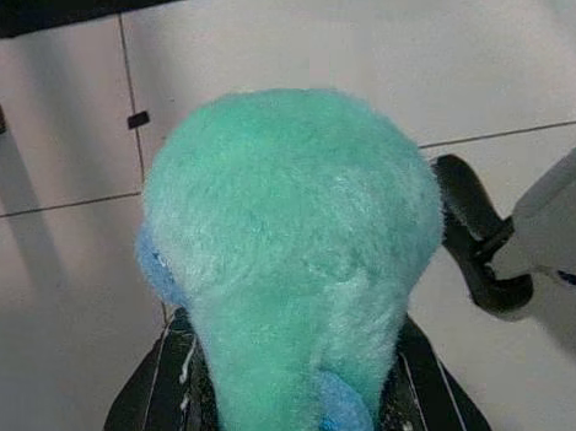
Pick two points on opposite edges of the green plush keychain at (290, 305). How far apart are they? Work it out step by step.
Physical span ≈ 4.3 cm
Edges: (143, 268), (399, 333)
Apparent span = √((399 − 143)² + (333 − 268)²) = 264 px
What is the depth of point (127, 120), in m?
0.62
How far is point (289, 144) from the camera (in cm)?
7.8
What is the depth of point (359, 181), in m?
0.07
